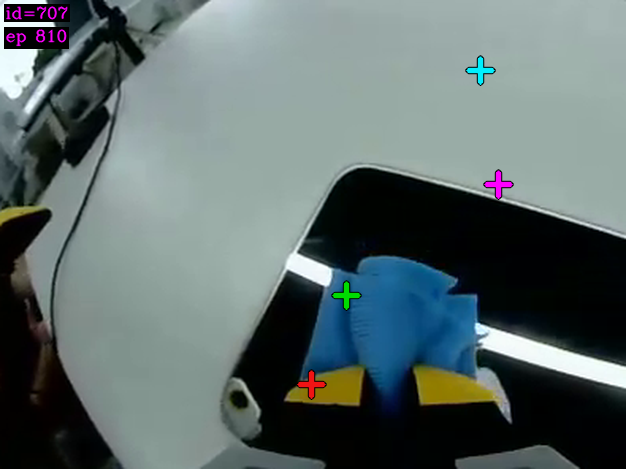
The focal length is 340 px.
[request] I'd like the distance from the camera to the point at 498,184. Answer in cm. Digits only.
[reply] 14.8
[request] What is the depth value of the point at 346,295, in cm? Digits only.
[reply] 13.2
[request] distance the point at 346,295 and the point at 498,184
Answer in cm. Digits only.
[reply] 9.5
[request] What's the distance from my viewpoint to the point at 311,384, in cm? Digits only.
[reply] 9.5
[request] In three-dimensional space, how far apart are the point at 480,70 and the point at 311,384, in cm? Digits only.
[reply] 21.5
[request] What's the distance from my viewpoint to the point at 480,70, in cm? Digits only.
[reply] 18.6
